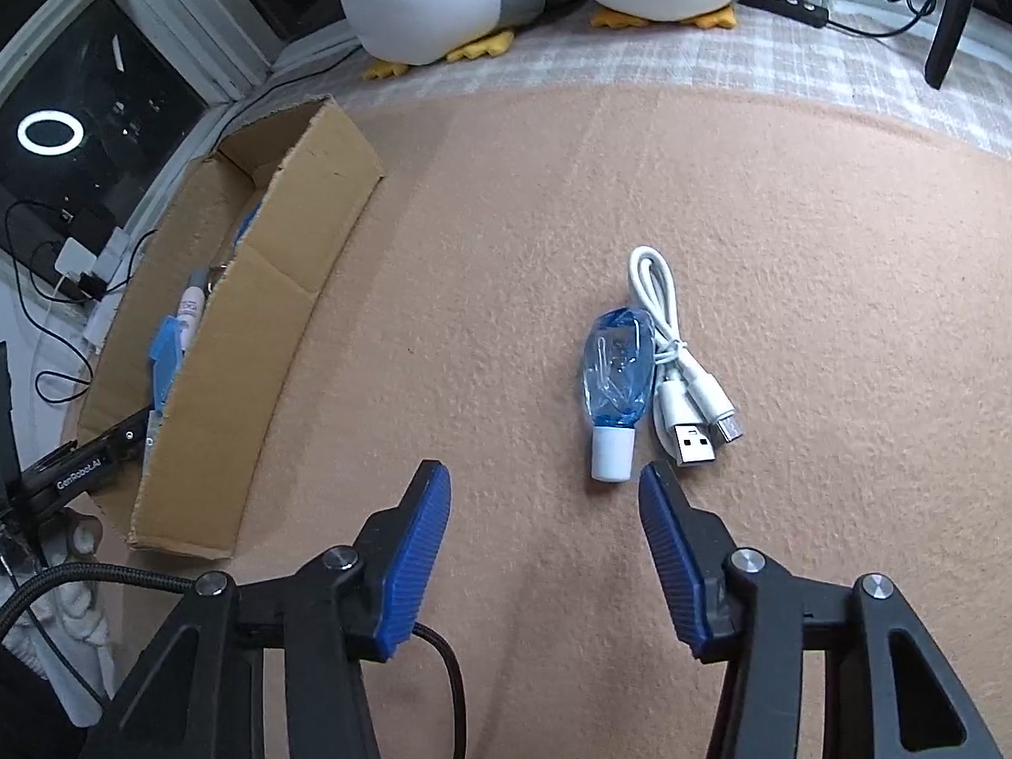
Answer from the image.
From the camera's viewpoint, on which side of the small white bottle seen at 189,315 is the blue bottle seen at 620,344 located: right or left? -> right
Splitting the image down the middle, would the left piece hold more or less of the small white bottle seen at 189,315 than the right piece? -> more
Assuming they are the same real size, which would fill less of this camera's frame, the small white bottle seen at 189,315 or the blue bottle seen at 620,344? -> the small white bottle
